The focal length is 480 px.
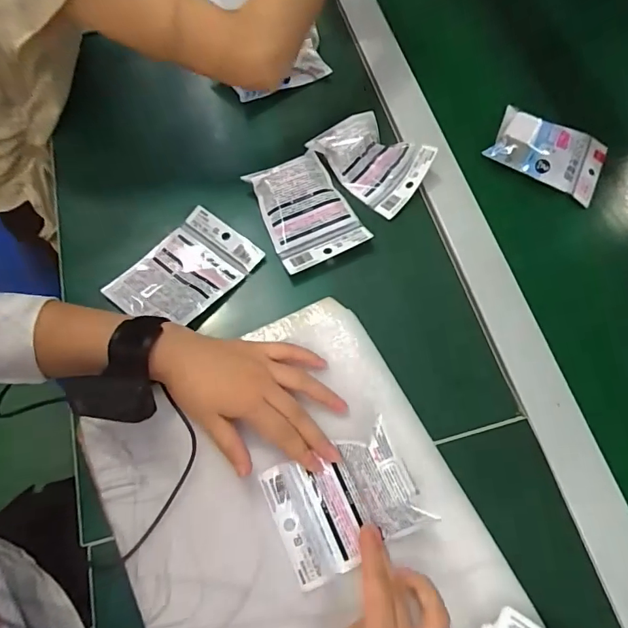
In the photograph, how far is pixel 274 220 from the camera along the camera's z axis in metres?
0.508

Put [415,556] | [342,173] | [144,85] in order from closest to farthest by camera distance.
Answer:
[415,556] < [342,173] < [144,85]

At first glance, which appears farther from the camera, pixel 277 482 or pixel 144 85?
pixel 144 85

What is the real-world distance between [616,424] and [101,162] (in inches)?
26.80

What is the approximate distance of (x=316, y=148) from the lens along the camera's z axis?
0.545 metres

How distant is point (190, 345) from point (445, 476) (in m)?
0.250

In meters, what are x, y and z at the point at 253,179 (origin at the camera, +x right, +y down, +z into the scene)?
(-0.065, -0.145, 0.521)

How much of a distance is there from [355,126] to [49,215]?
417mm

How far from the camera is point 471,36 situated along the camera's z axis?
84.7 cm

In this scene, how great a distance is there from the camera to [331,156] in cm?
54.3

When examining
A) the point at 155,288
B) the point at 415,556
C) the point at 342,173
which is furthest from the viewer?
the point at 342,173

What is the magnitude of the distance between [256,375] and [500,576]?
0.254 meters

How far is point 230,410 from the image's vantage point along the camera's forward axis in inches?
15.78

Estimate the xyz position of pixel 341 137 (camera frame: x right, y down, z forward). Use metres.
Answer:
(0.031, -0.200, 0.541)

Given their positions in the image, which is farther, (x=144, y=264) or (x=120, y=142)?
(x=120, y=142)

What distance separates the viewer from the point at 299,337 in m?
0.463

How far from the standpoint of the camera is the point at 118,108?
59.8 centimetres

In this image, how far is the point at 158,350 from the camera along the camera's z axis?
404 mm

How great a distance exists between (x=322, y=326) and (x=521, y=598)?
276 millimetres

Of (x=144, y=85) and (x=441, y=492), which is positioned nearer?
(x=441, y=492)

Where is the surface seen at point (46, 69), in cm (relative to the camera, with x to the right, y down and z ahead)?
(-29.4, -26.9, 53.6)

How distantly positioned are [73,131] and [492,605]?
65.9 centimetres

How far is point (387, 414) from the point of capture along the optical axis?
0.441 m
